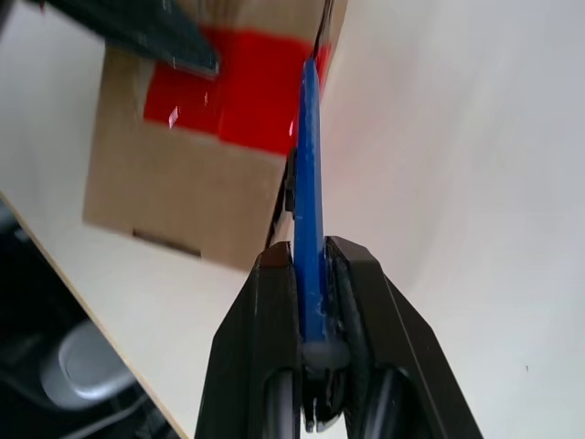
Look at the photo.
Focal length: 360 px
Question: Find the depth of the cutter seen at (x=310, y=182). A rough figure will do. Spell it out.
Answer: Nine centimetres.

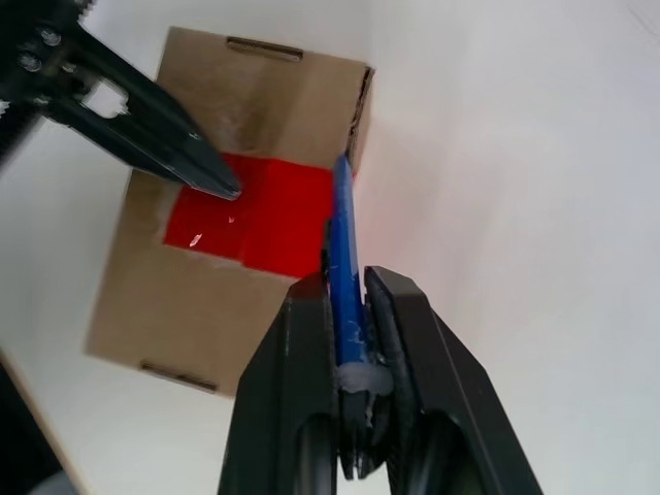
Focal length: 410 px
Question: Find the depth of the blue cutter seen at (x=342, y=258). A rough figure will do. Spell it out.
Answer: Nine centimetres.

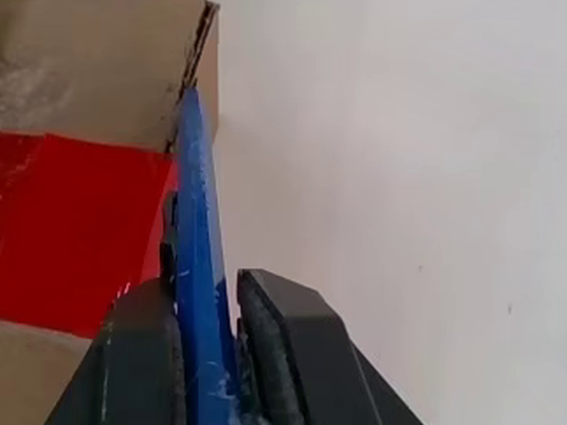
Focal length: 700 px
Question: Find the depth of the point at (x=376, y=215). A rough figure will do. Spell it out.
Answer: Twenty-two centimetres.

